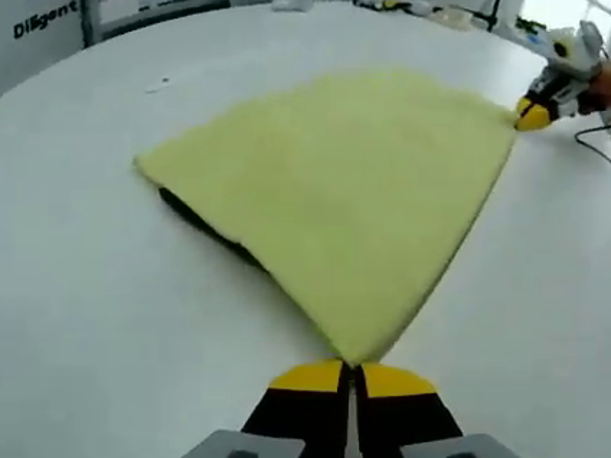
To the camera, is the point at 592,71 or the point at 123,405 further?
the point at 592,71

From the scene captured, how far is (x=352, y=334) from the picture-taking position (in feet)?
0.413

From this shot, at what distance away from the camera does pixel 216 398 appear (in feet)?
0.365

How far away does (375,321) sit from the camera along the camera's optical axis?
133 millimetres

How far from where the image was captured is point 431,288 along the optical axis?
0.150 metres

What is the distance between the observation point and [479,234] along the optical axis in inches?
7.02

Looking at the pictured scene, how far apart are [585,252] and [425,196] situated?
0.152 m

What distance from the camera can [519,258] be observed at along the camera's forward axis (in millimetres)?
165

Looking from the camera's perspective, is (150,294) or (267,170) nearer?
(150,294)

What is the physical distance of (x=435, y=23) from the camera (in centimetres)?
97.1

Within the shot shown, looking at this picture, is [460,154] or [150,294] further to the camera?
[460,154]

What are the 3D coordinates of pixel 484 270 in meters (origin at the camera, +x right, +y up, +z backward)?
(0.106, -0.025, -0.159)

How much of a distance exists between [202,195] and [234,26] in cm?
59.8

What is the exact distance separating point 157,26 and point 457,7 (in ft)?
5.598

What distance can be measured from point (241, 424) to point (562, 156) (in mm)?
426

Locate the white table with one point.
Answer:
[62, 313]

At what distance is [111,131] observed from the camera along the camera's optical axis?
251mm

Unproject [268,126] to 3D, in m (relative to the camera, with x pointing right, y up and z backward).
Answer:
(-0.032, 0.085, -0.245)
